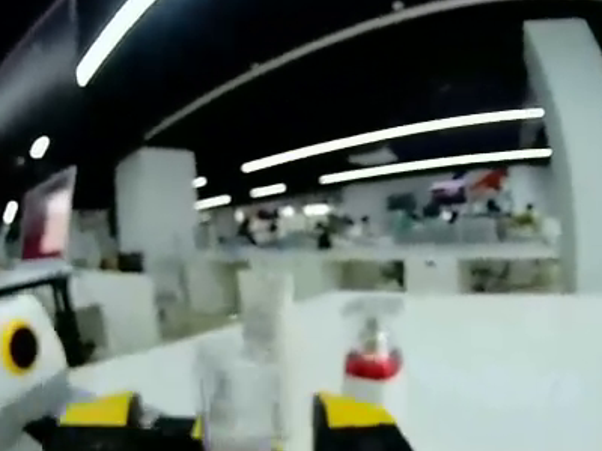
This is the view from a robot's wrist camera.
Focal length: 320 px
Depth-wise, which is further back, pixel column 145, row 390 or pixel column 378, row 20?
A: pixel column 145, row 390
B: pixel column 378, row 20
B
Depth-wise, which is further back, pixel column 298, row 352 or pixel column 130, row 286?
A: pixel column 130, row 286
B: pixel column 298, row 352
A
Depth-wise, which is further back, pixel column 252, row 325 or pixel column 352, row 307?
A: pixel column 352, row 307
B: pixel column 252, row 325
B
Please tell me the depth of pixel column 480, row 220 as seen from the camera.
A: 3061 millimetres
B: 6231 millimetres
A
What's the as-the-crow-flies distance from pixel column 352, row 307 to pixel column 480, row 220?
A: 2133 millimetres
B: 3440 millimetres
C: 1322 millimetres
B
